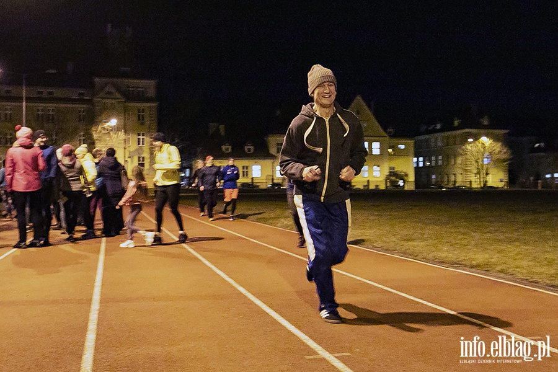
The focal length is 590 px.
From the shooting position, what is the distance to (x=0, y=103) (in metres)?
70.6

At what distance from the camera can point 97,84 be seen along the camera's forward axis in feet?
244

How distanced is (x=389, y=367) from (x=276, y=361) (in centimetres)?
87

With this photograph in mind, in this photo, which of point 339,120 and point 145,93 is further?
point 145,93

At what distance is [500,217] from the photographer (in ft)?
65.8

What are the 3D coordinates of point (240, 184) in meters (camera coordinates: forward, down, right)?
(78.62, -0.21, -5.16)

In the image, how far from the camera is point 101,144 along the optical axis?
66.1 meters

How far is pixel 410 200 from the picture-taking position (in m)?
36.3

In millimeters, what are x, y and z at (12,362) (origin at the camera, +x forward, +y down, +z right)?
(4645, 1386, -2098)

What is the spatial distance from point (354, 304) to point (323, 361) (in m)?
2.17

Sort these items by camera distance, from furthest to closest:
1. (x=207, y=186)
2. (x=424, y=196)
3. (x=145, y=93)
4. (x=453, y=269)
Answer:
1. (x=145, y=93)
2. (x=424, y=196)
3. (x=207, y=186)
4. (x=453, y=269)

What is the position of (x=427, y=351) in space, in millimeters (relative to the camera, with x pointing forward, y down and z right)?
(4914, 1374, 1235)

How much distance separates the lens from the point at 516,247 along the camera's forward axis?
476 inches

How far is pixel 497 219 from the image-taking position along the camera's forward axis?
19.2 metres

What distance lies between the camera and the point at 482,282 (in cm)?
806

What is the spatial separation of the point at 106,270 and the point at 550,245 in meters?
8.82

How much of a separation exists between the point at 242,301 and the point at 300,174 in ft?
6.51

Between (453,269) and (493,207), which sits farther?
(493,207)

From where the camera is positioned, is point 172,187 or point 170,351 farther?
point 172,187

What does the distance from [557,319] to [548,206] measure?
23.7 meters

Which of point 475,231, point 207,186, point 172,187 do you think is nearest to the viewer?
point 172,187

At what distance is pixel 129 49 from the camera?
255 feet

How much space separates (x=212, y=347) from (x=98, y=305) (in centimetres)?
220
